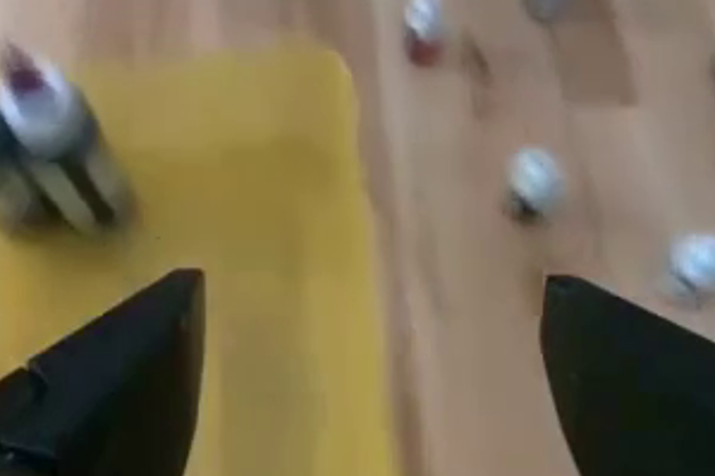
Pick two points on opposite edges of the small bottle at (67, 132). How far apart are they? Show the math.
Actual size ≈ 3.1 cm
Endpoints: (22, 155), (95, 119)
Apparent size = √((95 - 22)² + (155 - 119)²) = 81 px
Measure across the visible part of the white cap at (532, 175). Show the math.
Actual size ≈ 2.7 cm
Endpoints: (514, 157), (558, 201)
Apparent size = √((558 - 514)² + (201 - 157)²) = 62 px
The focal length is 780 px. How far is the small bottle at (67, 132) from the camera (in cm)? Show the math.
Distance from the camera = focal length × actual size / apparent size = 780 × 3.1 / 81 = 29.9 cm
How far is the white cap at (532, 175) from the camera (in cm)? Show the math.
Distance from the camera = focal length × actual size / apparent size = 780 × 2.7 / 62 = 34.0 cm
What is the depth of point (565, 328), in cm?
10.0
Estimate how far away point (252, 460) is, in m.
0.32
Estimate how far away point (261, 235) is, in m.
0.37
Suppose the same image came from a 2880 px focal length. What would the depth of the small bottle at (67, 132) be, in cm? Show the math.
Distance from the camera = focal length × actual size / apparent size = 2880 × 3.1 / 81 = 110.2 cm
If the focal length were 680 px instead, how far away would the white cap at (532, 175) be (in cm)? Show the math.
Distance from the camera = focal length × actual size / apparent size = 680 × 2.7 / 62 = 29.6 cm
